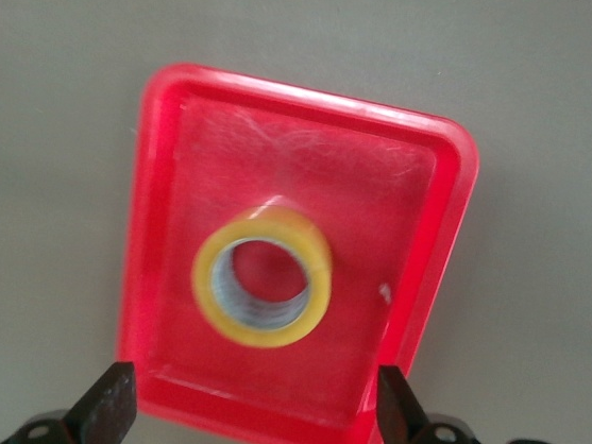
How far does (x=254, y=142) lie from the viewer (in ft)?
1.145

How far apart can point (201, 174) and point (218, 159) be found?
2.1 cm

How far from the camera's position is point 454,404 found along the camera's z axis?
1.281 feet

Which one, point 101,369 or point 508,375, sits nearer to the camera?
point 508,375

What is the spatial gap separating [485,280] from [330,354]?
15.5 centimetres

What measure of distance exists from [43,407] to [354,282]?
0.390 meters

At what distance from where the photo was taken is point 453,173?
1.028 ft

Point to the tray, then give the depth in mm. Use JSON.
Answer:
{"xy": [172, 117], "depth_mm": 341}

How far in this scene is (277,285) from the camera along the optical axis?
382mm

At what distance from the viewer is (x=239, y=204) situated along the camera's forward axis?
1.200ft

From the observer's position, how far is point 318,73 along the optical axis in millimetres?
329

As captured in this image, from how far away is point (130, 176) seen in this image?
0.374 metres

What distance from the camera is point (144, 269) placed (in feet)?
1.218

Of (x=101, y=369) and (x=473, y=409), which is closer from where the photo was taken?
(x=473, y=409)

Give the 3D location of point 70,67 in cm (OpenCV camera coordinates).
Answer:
(-19.8, -13.6, 35.4)

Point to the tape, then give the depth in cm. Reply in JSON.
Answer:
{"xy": [260, 276], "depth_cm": 38.2}

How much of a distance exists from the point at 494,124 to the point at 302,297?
0.688 ft

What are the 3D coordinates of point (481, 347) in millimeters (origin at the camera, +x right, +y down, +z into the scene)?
(168, 114, 372)

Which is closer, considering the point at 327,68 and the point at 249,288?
the point at 327,68
